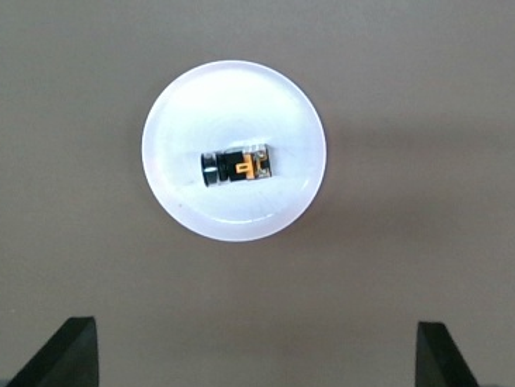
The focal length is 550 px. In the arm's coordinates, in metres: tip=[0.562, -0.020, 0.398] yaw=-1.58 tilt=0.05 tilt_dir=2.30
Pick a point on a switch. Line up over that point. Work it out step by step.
Switch: at (238, 168)
Spot straight below the gripper: (295, 139)
Gap right in the picture ~ -0.055 m
Gap up in the picture ~ -0.023 m
Picture right, in the arm's axes = (cos(yaw), sin(yaw)) = (cos(-1.58), sin(-1.58)) = (-0.009, -1.000)
Picture up, in the arm's axes = (-sin(yaw), cos(yaw)) = (1.000, -0.009)
Move = gap right * picture right + gap up * picture up = -0.055 * (-0.009, -1.000) + (-0.023) * (1.000, -0.009) = (-0.023, 0.055) m
Goal = tip + move = (0.562, -0.020) + (-0.023, 0.055) = (0.539, 0.035) m
Length of the move = sqrt((-0.023)**2 + 0.055**2) = 0.060 m
Lined up already (within 0.02 m)? 0.060 >= 0.02, so no
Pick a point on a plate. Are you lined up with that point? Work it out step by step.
Plate: at (182, 200)
Spot straight below the gripper: (295, 139)
Gap right in the picture ~ -0.119 m
Gap up in the picture ~ -0.063 m
Picture right, in the arm's axes = (cos(yaw), sin(yaw)) = (cos(-1.58), sin(-1.58)) = (-0.009, -1.000)
Picture up, in the arm's axes = (-sin(yaw), cos(yaw)) = (1.000, -0.009)
Move = gap right * picture right + gap up * picture up = -0.119 * (-0.009, -1.000) + (-0.063) * (1.000, -0.009) = (-0.062, 0.120) m
Goal = tip + move = (0.562, -0.020) + (-0.062, 0.120) = (0.500, 0.100) m
Length of the move = sqrt((-0.062)**2 + 0.120**2) = 0.135 m
Lined up (within 0.02 m)? 0.135 >= 0.02, so no
